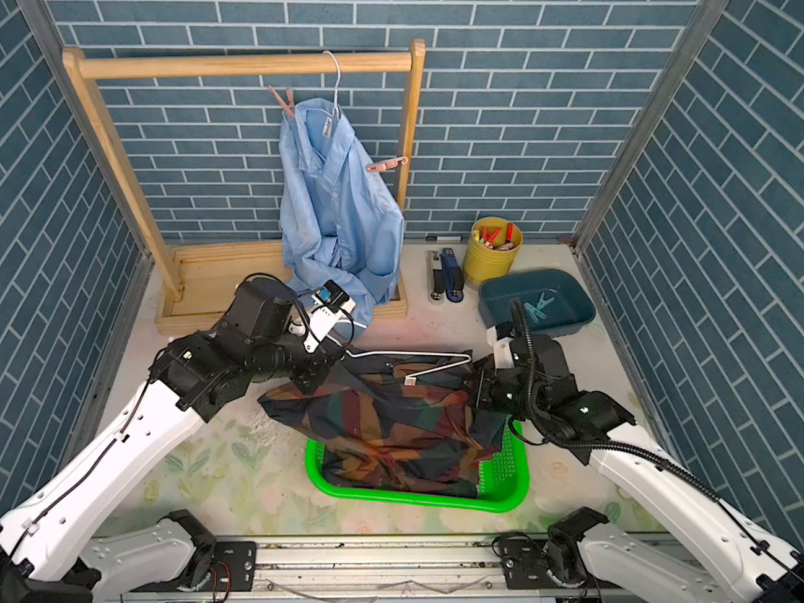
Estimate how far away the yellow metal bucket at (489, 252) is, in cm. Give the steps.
Endpoints: (474, 288), (504, 217)
True size ≈ 18.0 cm
Apparent size = √((504 - 474)² + (288 - 217)²) = 77 px
Focal length ≈ 460 px
Depth = focal length × true size / apparent size = 460 × 18.0 / 77 = 107.5 cm
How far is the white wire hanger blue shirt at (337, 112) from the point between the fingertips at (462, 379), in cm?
51.7
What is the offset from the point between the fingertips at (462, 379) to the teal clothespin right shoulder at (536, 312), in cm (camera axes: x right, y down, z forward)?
24.0, -10.3, 25.8
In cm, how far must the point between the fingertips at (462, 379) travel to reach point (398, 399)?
13.4
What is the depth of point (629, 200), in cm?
107.8
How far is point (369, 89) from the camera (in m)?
0.941
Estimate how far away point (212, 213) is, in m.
1.196
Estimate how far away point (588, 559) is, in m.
0.627
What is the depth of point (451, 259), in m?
1.146
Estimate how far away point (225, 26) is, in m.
0.851
